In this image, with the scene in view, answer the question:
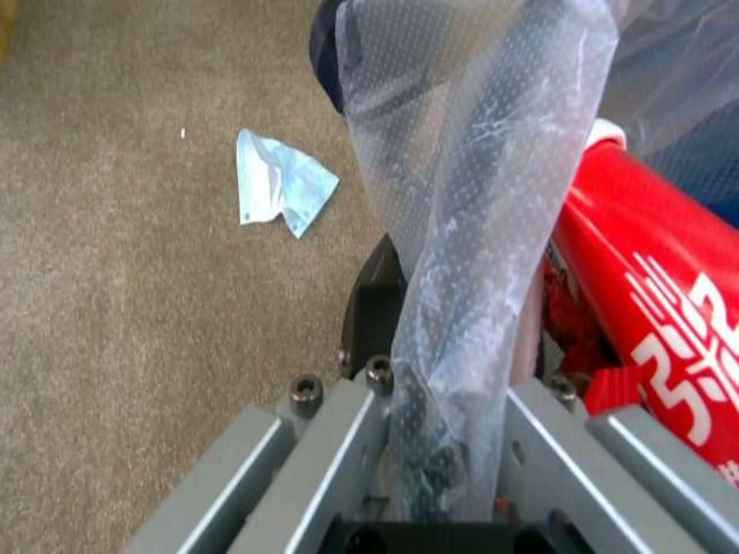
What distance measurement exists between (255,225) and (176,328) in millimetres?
126

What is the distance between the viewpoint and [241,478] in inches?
2.76

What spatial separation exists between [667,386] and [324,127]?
19.23 inches

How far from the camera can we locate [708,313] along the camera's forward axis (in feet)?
0.274

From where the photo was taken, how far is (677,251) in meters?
0.089

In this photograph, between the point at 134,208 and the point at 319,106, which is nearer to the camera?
the point at 134,208

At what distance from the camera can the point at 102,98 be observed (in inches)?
19.02

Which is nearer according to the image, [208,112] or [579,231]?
[579,231]

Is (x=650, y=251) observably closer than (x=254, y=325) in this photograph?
Yes

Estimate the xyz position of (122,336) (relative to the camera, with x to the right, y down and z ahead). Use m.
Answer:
(-0.261, 0.045, 0.394)

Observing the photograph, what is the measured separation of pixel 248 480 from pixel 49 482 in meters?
0.402

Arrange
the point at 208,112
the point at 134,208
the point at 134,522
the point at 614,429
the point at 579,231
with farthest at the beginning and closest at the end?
1. the point at 208,112
2. the point at 134,208
3. the point at 134,522
4. the point at 579,231
5. the point at 614,429

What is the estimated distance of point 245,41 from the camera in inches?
21.79

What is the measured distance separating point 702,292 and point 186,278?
1.452ft

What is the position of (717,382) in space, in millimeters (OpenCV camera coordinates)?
(79, 17, 84)

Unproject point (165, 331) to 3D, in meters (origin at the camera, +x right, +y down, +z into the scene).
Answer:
(-0.220, 0.042, 0.404)

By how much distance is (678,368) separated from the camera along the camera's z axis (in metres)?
0.089

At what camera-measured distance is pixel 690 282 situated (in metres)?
0.086

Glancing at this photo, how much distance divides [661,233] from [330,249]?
0.393 m

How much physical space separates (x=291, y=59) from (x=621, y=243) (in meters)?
0.549

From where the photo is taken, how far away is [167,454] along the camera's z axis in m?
0.367

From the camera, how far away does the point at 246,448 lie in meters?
0.074

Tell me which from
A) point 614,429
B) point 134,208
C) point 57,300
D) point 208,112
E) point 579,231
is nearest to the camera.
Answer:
point 614,429
